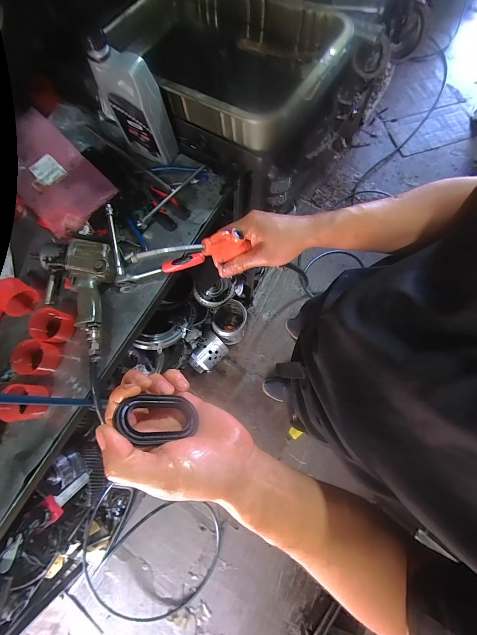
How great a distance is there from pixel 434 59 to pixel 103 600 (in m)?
3.202

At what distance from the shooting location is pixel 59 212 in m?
0.649

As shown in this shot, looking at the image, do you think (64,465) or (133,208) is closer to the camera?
(133,208)

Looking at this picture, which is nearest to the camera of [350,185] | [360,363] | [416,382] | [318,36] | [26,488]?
[416,382]

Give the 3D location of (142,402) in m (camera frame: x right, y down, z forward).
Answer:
(-0.080, 0.071, 0.227)

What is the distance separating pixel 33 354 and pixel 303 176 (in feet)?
3.424

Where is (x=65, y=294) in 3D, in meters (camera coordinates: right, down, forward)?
(-0.389, -0.051, 0.608)

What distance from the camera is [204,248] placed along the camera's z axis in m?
0.341

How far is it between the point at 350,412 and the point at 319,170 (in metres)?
1.624

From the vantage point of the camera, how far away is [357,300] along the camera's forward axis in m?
0.331

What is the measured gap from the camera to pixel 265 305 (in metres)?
1.398

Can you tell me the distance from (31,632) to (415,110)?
10.280 ft

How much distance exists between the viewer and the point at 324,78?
0.506 m

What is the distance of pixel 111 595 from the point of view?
1.088 m

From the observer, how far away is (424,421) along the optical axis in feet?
0.660

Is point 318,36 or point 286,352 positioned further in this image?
point 286,352

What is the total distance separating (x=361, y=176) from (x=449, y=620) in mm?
1737

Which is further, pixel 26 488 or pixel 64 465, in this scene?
pixel 64 465

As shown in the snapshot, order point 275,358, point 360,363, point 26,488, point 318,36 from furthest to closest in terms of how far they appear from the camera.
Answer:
point 275,358
point 318,36
point 26,488
point 360,363

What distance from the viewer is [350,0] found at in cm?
76.5

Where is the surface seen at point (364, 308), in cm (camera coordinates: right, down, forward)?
(14.5, -1.0, 31.1)

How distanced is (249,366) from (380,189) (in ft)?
3.956

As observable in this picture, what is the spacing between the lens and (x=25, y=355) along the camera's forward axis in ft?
1.787
